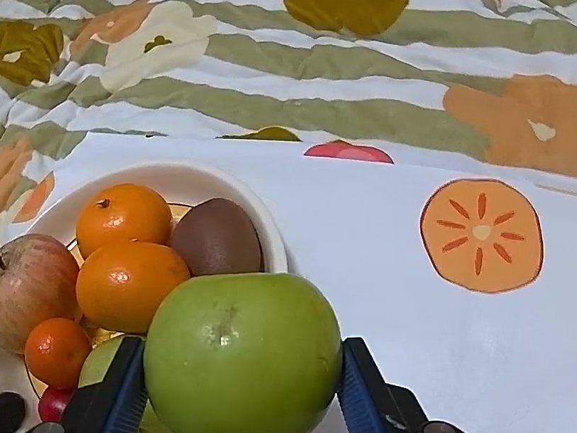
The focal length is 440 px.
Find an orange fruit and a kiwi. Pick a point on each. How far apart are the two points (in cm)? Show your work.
Orange fruit: at (125, 282), depth ≈ 19.7 cm
Kiwi: at (216, 236), depth ≈ 23.2 cm
Gap across the image ≈ 4.6 cm
Depth gap = 23.2 − 19.7 = 3.5 cm
Distance = √(gap across the image² + depth gap²) = √(4.6² + 3.5²) = 5.8 cm
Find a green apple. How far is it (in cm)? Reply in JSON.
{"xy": [243, 352], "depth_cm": 9.6}
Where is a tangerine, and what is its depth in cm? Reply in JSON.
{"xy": [58, 346], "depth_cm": 20.2}
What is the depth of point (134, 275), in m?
0.198
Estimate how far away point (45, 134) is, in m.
0.767
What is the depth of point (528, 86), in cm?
51.8
